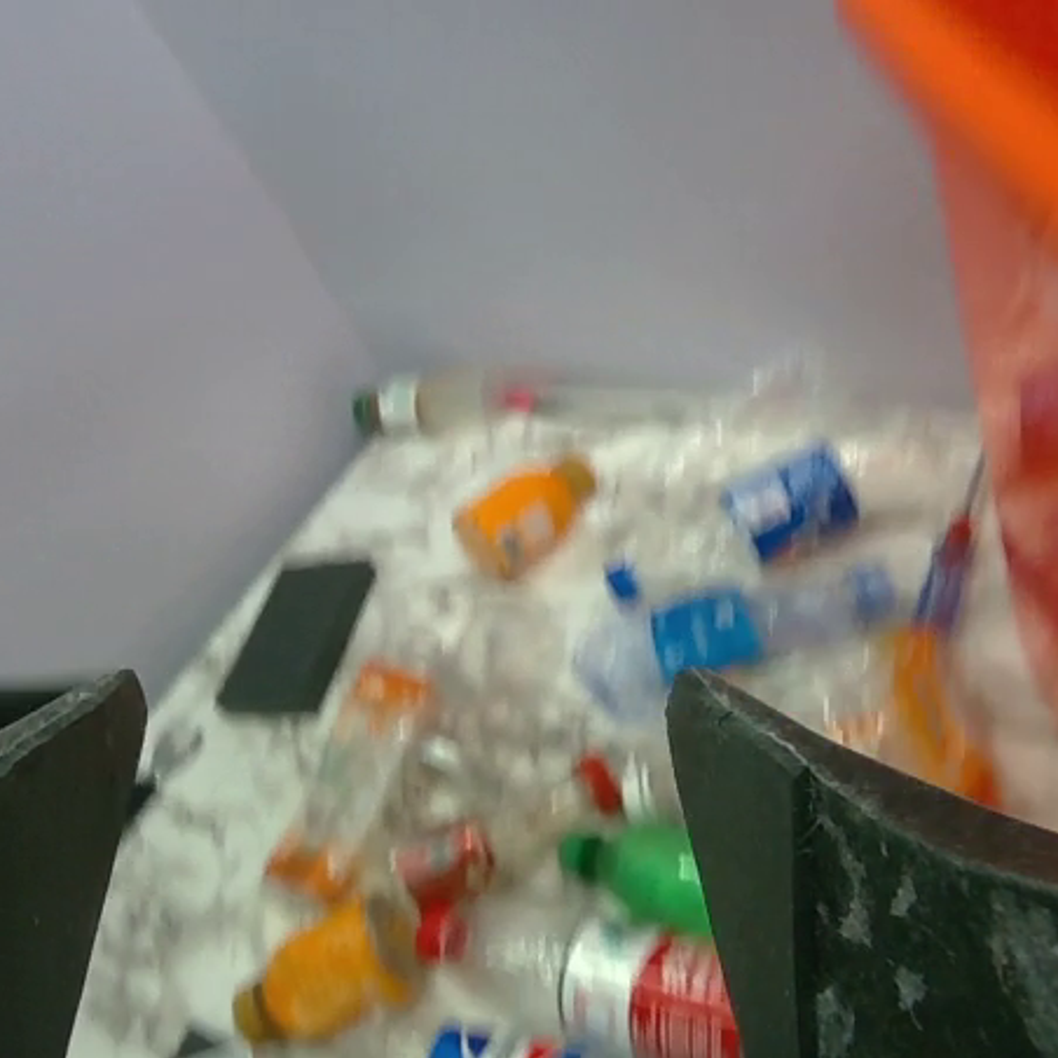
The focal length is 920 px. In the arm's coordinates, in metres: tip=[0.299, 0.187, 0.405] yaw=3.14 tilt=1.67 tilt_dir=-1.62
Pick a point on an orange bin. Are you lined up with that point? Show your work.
Orange bin: pixel (1047, 99)
Going straight down, the gripper lands: below the image
Error right in the image ≈ 0.152 m
Error up in the image ≈ 0.126 m
Image right, in the arm's axes = (cos(yaw), sin(yaw)) = (cos(3.14), sin(3.14)) = (-1.000, 0.002)
Image up, in the arm's axes = (-sin(yaw), cos(yaw)) = (-0.002, -1.000)
Move = error right * image right + error up * image up = 0.152 * (-1.000, 0.002) + 0.126 * (-0.002, -1.000) = (-0.152, -0.126) m
Target = tip + move = (0.299, 0.187) + (-0.152, -0.126) = (0.147, 0.061) m
Length of the move = sqrt((-0.152)^2 + (-0.126)^2) = 0.197 m
Lined up (within 0.02 m)? 0.197 >= 0.02, so no
